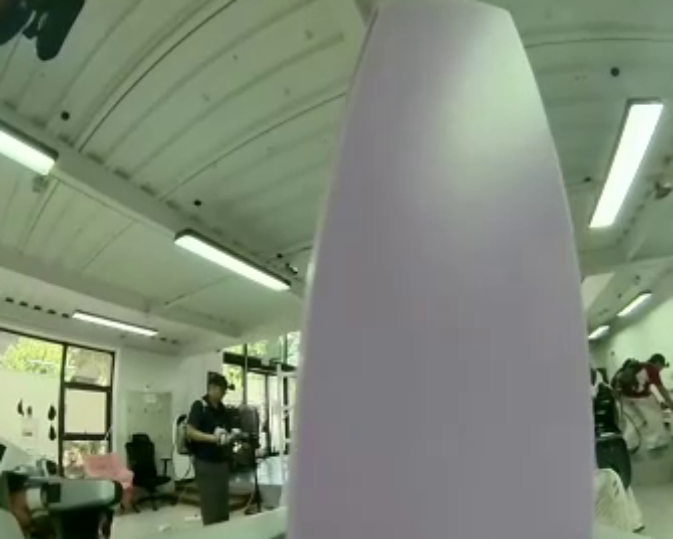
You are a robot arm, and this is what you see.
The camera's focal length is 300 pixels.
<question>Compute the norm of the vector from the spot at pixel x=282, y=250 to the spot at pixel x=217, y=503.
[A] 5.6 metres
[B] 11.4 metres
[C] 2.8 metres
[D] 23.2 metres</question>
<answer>[C] 2.8 metres</answer>
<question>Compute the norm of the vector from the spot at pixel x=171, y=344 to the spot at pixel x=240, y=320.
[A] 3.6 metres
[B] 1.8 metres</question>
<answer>[B] 1.8 metres</answer>
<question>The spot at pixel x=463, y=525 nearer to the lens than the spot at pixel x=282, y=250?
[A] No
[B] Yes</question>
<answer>[B] Yes</answer>
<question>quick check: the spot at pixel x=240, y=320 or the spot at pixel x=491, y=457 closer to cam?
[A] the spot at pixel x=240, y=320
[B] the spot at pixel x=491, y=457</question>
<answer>[B] the spot at pixel x=491, y=457</answer>
